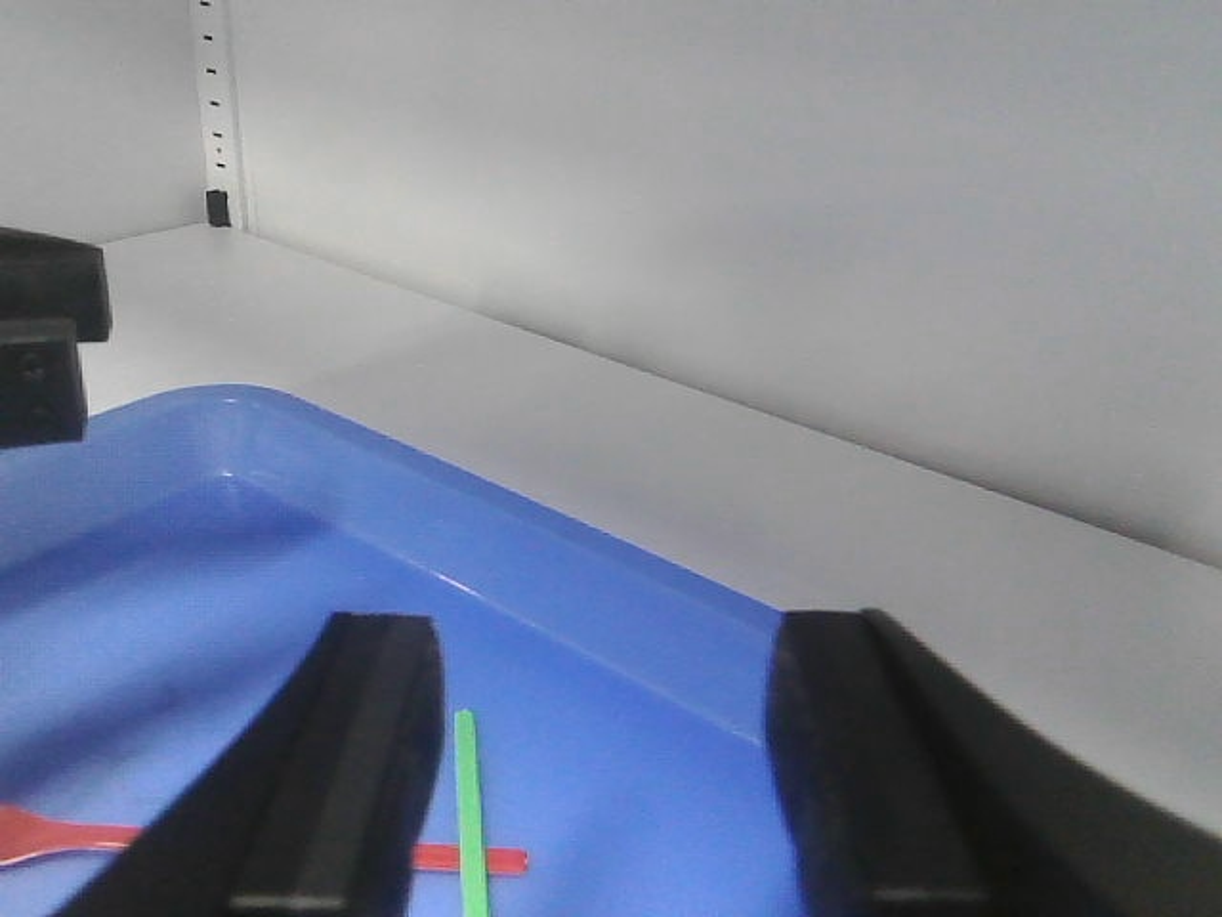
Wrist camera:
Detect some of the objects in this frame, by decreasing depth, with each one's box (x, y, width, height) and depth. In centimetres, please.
1. blue plastic tray: [0, 386, 800, 531]; 30.6 cm
2. green plastic stick: [454, 711, 37, 206]; 22.3 cm
3. red plastic spoon: [0, 804, 529, 71]; 21.4 cm

